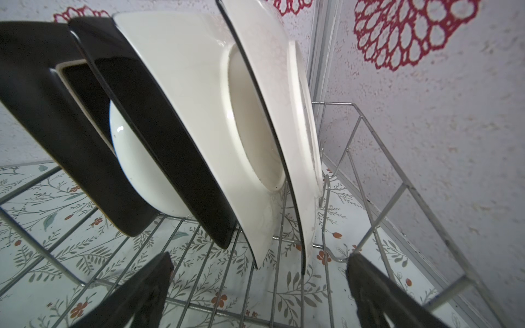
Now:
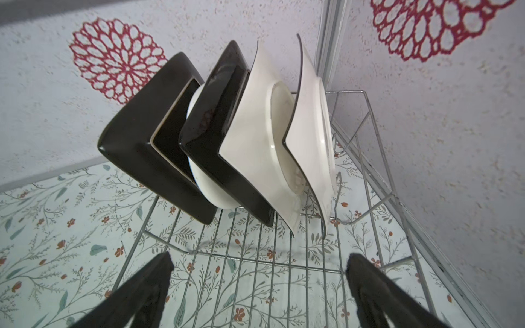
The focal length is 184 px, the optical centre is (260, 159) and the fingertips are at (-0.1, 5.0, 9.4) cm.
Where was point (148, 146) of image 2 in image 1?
[53, 75]
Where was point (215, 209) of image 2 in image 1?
[149, 215]
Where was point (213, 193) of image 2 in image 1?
[143, 174]
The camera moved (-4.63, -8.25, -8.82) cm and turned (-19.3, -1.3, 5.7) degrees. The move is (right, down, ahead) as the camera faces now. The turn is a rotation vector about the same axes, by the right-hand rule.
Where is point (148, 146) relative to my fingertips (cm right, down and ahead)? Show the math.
Match in image 1: (53, 75)
Lens distortion: small
Corrected for the turn = (53, 75) rotated by (19.3, 1.3, -5.7) degrees = (5, 15)
Shift in x = 5 − 148 = -143 px
Pixels from centre = 5 − 260 = -255 px
Depth = (focal length × move right − pixels from centre × move ahead) ÷ shift = (184 × (-4.63) − (-255) × (-8.82)) ÷ (-143) = (-851.92 − 2249.1) ÷ (-143) = -3101.02 ÷ (-143) = 21.7 cm
Right of the camera = (x − centre x) × depth ÷ focal length = (148 − 260) × 21.7 ÷ 184 = -13.2 cm
Down from the camera = (y − centre y) × depth ÷ focal length = (146 − 159) × 21.7 ÷ 184 = -1.5 cm
From the fingertips = (right, down, depth) − fingertips = (-13.2, -1.5, 21.7) − (-0.1, 5.0, 9.4) = (-13.1, -6.5, 12.3) cm
Between the fingers? no
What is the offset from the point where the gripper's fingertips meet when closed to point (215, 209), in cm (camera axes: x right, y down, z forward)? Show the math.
Match in image 1: (149, 215)
Lens distortion: small
Corrected for the turn = (149, 215) rotated by (19.3, 1.3, -5.7) degrees = (163, 161)
Shift in x = 163 − 215 = -52 px
Pixels from centre = 163 − 260 = -97 px
Depth = (focal length × move right − pixels from centre × move ahead) ÷ shift = (184 × (-4.63) − (-97) × (-8.82)) ÷ (-52) = (-851.92 − 855.54) ÷ (-52) = -1707.46 ÷ (-52) = 32.8 cm
Right of the camera ≈ -8.1 cm
Down from the camera ≈ 8.4 cm
From the fingertips = (right, down, depth) − fingertips = (-8.1, 8.4, 32.8) − (-0.1, 5.0, 9.4) = (-8.0, 3.4, 23.4) cm
Between the fingers? no
